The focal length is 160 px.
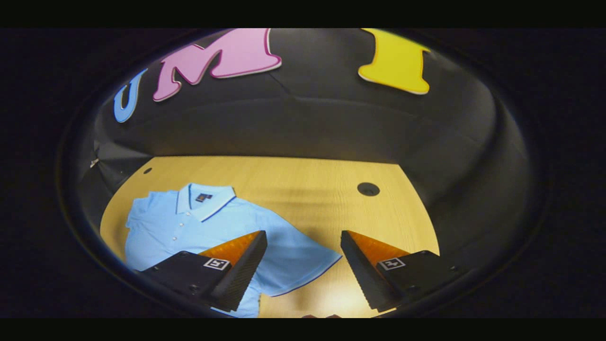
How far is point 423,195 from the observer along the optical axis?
49.2 centimetres

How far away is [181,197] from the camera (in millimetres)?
319

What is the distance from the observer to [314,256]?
23.7 centimetres

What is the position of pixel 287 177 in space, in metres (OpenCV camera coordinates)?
(-0.048, 0.010, 0.435)

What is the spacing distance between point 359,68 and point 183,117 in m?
0.523

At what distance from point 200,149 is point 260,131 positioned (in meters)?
0.283

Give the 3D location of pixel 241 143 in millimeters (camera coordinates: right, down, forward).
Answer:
(-204, -116, 459)

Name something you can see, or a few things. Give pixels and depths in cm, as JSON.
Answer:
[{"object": "desk", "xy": [303, 190], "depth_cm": 39.2}, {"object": "shirt", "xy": [189, 222], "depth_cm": 26.7}]

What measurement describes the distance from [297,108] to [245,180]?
26.9 cm

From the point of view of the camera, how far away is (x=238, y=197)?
1.189 ft

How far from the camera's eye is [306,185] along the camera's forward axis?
0.407m

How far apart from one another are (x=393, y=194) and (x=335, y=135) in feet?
0.844

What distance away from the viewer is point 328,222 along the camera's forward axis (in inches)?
12.18

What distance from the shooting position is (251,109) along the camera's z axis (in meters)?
0.349

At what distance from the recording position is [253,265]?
0.095m

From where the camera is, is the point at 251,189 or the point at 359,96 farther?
the point at 251,189

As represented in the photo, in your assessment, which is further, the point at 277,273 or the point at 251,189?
the point at 251,189

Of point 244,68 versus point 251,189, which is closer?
point 244,68
